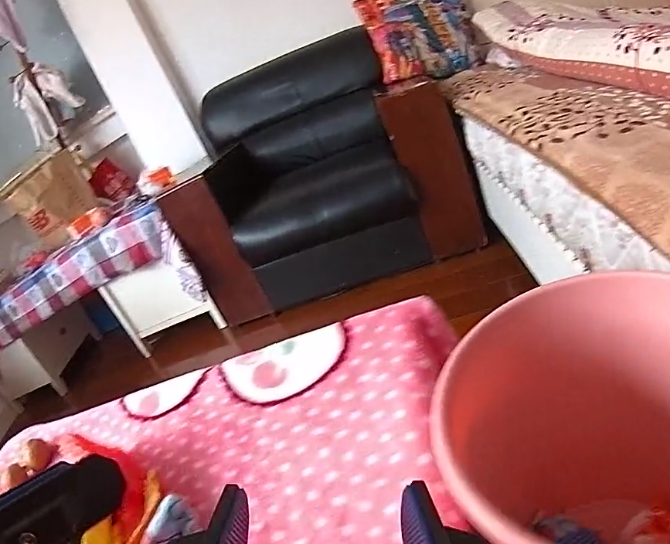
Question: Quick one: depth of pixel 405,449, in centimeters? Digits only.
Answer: 26.3

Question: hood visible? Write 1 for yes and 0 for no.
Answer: 0

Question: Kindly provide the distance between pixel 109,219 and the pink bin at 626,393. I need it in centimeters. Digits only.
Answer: 173.1

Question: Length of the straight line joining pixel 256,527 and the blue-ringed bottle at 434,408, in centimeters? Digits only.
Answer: no blue-ringed bottle visible

